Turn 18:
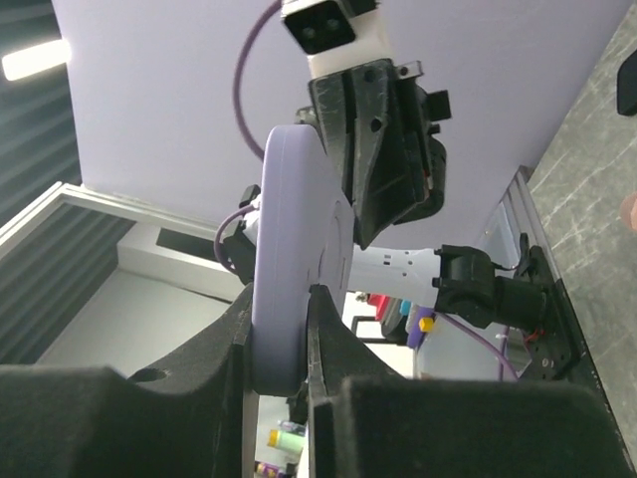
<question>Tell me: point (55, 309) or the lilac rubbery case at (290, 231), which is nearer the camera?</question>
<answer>the lilac rubbery case at (290, 231)</answer>
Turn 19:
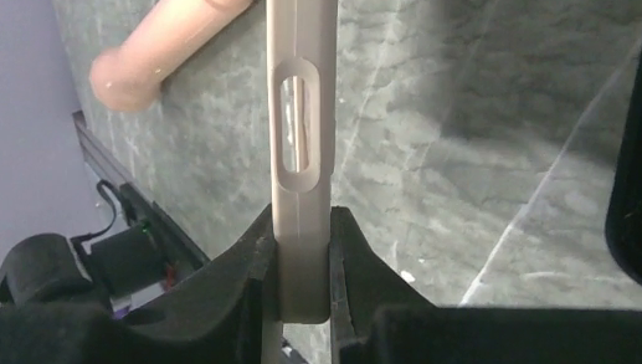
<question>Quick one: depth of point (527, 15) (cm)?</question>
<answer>approx. 15 centimetres</answer>
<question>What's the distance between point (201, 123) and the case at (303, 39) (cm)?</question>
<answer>approx. 29 centimetres</answer>
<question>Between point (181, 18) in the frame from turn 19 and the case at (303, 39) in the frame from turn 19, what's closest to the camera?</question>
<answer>the case at (303, 39) in the frame from turn 19</answer>
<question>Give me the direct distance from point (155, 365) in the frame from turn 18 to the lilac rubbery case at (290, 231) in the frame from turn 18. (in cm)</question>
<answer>approx. 5 centimetres</answer>
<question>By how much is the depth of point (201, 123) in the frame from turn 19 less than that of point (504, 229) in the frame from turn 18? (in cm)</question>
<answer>39 centimetres</answer>
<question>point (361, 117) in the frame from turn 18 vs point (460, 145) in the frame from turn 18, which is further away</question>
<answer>point (460, 145) in the frame from turn 18</answer>
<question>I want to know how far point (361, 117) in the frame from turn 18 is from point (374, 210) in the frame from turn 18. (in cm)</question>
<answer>approx. 6 centimetres</answer>
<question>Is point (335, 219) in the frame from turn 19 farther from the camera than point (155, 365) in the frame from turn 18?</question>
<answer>yes</answer>
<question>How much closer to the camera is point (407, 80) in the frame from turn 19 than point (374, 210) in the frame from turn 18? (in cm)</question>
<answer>8 centimetres</answer>
